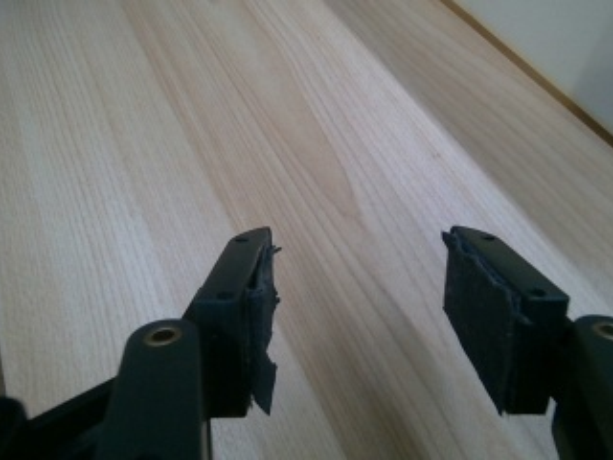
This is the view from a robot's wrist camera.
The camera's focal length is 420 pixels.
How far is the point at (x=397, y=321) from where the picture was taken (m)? ~0.123 m
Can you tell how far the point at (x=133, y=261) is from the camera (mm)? ~143 mm
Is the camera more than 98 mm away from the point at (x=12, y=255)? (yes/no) yes
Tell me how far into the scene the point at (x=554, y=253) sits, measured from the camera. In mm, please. ~128 mm
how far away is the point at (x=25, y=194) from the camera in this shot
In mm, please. ~163 mm
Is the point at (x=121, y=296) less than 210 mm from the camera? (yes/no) yes
